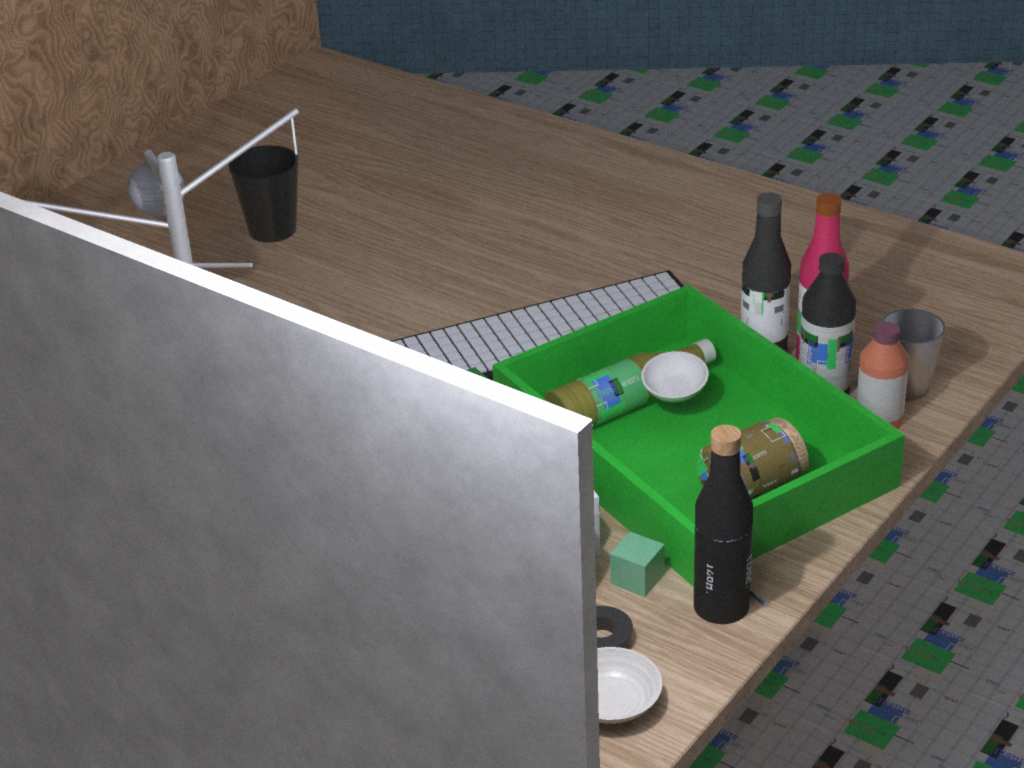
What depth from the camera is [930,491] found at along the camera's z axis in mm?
3242

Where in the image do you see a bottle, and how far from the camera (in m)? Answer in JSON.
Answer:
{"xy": [884, 374], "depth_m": 2.246}

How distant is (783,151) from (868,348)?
204.7 centimetres

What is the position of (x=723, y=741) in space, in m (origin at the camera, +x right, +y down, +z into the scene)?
(0.309, 0.522, 2.791)

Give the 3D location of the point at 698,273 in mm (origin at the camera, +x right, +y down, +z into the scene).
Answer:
(255, -151, 2607)

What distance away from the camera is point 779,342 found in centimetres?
239.6

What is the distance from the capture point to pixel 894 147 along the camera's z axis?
166.67 inches

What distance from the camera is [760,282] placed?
92.16 inches

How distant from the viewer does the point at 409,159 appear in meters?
2.907

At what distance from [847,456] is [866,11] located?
8.476ft

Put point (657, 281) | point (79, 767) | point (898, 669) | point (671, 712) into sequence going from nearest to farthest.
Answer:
point (671, 712)
point (79, 767)
point (657, 281)
point (898, 669)

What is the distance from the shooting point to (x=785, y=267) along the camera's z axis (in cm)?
233.9

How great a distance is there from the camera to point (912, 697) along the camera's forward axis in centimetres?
284.7

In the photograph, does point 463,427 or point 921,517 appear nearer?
point 463,427

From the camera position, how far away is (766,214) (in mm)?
2302

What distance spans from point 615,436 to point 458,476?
745 mm

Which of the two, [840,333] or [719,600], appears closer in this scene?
[719,600]

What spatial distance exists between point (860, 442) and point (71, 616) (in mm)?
922
